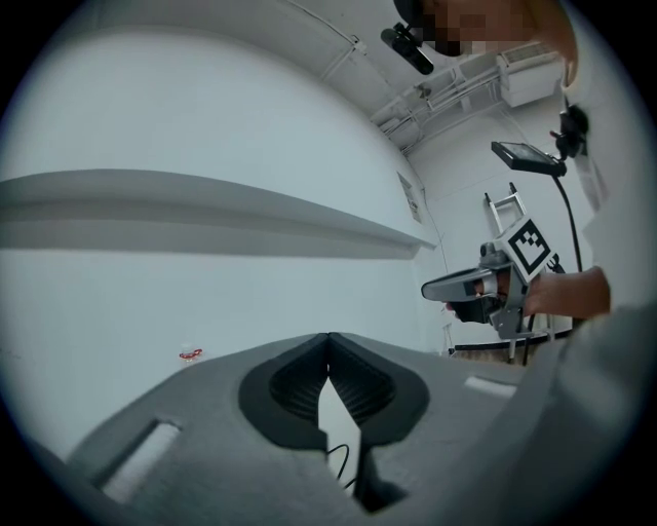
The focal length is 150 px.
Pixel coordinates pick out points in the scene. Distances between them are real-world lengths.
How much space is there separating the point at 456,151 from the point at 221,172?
2614 mm

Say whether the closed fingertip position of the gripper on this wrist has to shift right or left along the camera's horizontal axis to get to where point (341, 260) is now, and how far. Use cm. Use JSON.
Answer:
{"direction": "right", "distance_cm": 5.6}

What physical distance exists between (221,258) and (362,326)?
2.320 ft

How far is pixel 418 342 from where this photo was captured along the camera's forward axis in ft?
3.89

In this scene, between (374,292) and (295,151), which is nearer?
(295,151)

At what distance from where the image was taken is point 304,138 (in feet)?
1.81

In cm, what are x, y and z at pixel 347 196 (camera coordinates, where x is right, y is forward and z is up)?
(8.3, 63.9, 28.0)

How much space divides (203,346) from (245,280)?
0.23 m

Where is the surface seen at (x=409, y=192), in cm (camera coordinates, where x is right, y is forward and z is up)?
(85.0, 144.8, 72.5)

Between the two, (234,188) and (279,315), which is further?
(279,315)

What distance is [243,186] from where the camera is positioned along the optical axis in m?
0.36

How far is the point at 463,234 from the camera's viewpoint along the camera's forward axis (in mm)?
1525

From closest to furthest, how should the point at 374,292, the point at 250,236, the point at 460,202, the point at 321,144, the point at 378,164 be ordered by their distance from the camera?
the point at 250,236 → the point at 321,144 → the point at 374,292 → the point at 378,164 → the point at 460,202

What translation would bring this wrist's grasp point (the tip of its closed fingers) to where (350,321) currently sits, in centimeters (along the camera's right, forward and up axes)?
(9.9, 60.8, -23.6)

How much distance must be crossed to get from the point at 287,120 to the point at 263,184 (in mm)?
402

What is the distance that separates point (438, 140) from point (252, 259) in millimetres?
2733

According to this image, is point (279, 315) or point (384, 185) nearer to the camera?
point (279, 315)

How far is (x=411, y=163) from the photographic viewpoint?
1912mm

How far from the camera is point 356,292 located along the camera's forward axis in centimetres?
78.3

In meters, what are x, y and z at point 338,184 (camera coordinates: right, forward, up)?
(0.042, 0.618, 0.327)

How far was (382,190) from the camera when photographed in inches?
36.35

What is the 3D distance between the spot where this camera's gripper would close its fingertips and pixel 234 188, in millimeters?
435

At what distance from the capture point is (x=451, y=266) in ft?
5.25

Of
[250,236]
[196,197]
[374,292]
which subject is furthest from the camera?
[374,292]

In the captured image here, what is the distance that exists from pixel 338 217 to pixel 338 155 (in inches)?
13.62

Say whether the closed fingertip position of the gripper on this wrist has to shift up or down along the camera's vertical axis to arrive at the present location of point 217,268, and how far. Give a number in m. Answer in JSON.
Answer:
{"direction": "up", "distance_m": 0.031}

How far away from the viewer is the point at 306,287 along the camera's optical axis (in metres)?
0.60
